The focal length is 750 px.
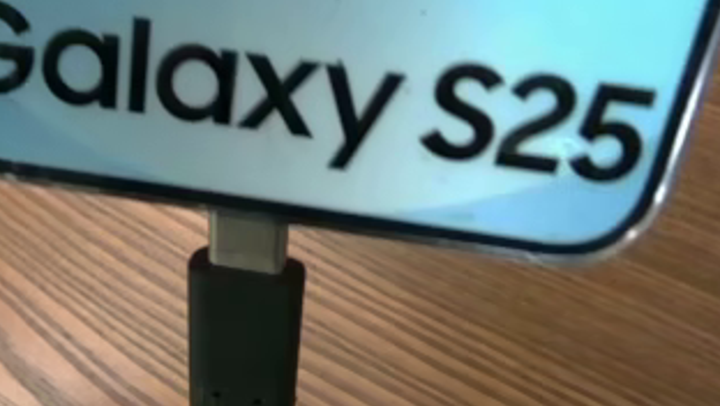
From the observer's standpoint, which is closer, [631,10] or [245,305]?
[631,10]

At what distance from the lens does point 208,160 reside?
0.223 feet

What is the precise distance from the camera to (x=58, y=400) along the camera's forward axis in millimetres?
364

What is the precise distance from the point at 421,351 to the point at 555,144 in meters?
0.256

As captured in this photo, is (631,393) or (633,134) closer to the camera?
(633,134)

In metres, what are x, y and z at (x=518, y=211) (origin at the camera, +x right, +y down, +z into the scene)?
(0.014, 0.001, 0.071)

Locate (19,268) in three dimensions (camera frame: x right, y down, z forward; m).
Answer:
(-0.184, 0.036, 0.381)

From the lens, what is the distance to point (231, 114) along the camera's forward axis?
0.218ft

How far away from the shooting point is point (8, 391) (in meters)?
0.375

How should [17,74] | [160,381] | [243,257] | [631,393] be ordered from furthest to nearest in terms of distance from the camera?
1. [160,381]
2. [631,393]
3. [243,257]
4. [17,74]

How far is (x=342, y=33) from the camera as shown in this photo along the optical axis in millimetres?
65

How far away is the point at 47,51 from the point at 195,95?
0.045ft

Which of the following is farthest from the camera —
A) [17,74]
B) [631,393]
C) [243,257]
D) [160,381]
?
[160,381]

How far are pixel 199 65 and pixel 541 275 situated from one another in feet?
0.850

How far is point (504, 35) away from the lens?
65 millimetres

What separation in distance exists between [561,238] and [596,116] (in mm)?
11

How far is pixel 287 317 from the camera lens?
87 mm

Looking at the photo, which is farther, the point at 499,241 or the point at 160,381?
the point at 160,381

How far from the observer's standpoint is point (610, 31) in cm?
6.5

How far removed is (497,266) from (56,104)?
262 mm

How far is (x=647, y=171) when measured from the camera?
0.229 ft

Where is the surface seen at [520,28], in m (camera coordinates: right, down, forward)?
(0.013, -0.015, 0.065)

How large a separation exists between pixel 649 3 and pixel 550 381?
25.5cm
